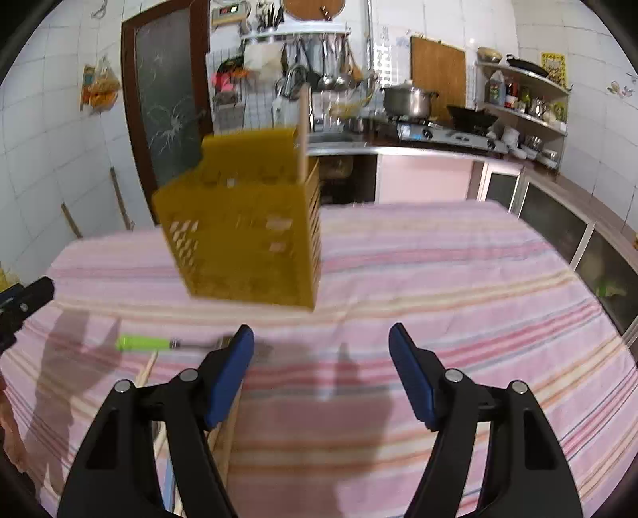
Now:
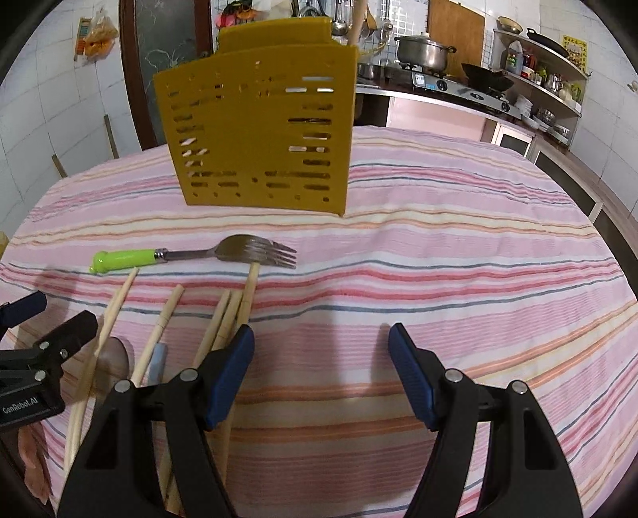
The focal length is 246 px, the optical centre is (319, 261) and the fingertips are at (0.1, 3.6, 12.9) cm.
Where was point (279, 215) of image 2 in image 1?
[263, 312]
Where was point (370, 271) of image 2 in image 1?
[330, 362]
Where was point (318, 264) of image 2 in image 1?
[291, 357]
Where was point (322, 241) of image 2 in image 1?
[294, 338]
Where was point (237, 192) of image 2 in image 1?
[229, 293]
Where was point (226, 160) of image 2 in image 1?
[217, 269]
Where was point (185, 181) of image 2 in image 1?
[187, 280]
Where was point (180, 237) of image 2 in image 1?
[188, 328]
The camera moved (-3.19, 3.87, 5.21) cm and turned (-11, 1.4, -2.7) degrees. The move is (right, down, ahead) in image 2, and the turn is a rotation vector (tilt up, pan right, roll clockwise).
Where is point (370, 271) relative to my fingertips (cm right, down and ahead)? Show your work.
In image 1: (330, 362)
Lens distortion: small
With the camera's turn undone = (330, 362) rotated by (11, -1.4, 2.7) degrees = (320, 310)
Parallax in x = 320 − 370 = -50 px
Pixels from centre = 320 − 319 = 1 px
Depth = (focal length × move right − pixels from centre × move ahead) ÷ parallax = (246 × (-3.19) − 1 × 5.21) ÷ (-50) = (-784.74 − 5.21) ÷ (-50) = -789.95 ÷ (-50) = 15.8 cm
Right of the camera = (x − centre x) × depth ÷ focal length = (370 − 319) × 15.8 ÷ 246 = 3.3 cm
Down from the camera = (y − centre y) × depth ÷ focal length = (271 − 261) × 15.8 ÷ 246 = 0.6 cm
Offset = (right, down, depth) − fingertips = (3.3, 0.6, 15.8) − (0.1, 3.6, 12.9) = (3.2, -3.0, 2.9) cm
Is that point where the fingertips would close? no
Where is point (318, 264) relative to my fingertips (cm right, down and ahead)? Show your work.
In image 1: (291, 357)
Lens distortion: too large to triangulate
Depth ≈ 15.3 cm
Right of the camera = (x − centre x) × depth ÷ focal length = (318 − 319) × 15.3 ÷ 246 = -0.1 cm
Down from the camera = (y − centre y) × depth ÷ focal length = (264 − 261) × 15.3 ÷ 246 = 0.2 cm
Offset = (right, down, depth) − fingertips = (-0.1, 0.2, 15.3) − (0.1, 3.6, 12.9) = (-0.2, -3.4, 2.4) cm
Is that point where the fingertips would close? no
